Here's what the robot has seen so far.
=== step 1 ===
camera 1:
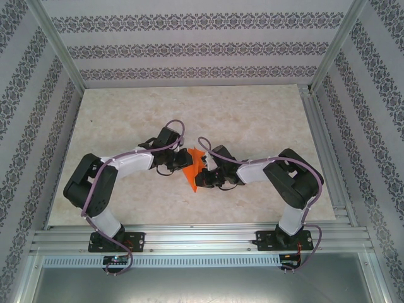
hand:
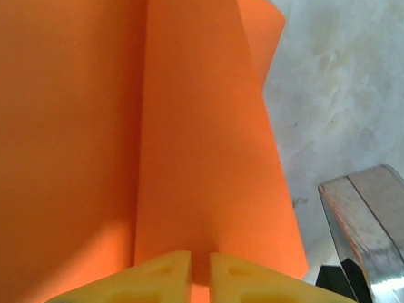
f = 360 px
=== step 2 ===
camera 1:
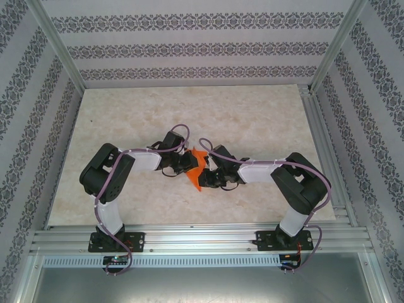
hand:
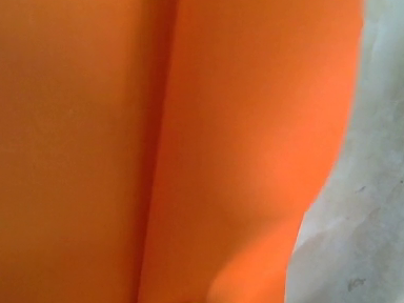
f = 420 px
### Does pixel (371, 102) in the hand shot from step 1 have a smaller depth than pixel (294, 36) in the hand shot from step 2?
No.

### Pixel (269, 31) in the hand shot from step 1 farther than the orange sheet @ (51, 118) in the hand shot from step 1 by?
1.7 in.

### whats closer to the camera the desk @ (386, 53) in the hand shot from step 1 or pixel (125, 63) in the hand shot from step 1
Pixel (125, 63) in the hand shot from step 1.

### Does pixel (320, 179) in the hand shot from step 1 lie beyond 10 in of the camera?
No.

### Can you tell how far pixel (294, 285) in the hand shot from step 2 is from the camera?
4.9 in.

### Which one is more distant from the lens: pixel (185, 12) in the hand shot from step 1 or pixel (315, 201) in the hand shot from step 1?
Pixel (315, 201) in the hand shot from step 1.

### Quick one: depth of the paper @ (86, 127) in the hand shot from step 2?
2.6 in.

